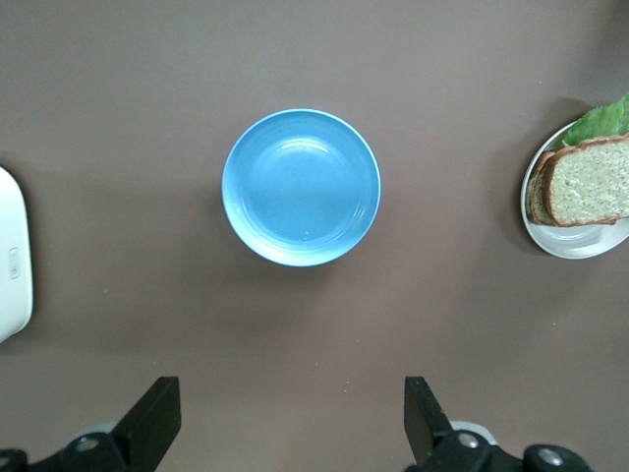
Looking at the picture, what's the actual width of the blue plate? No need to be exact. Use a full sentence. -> The blue plate measures 20 cm across.
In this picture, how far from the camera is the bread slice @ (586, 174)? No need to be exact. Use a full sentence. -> The distance from the camera to the bread slice @ (586, 174) is 48 cm.
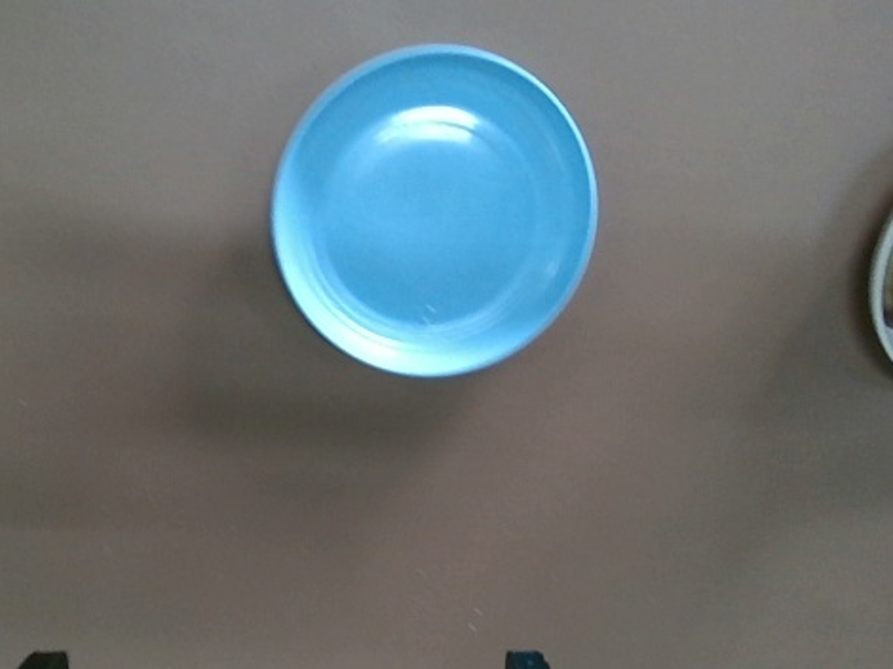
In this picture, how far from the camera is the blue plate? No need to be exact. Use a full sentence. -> The distance from the camera to the blue plate is 47 cm.
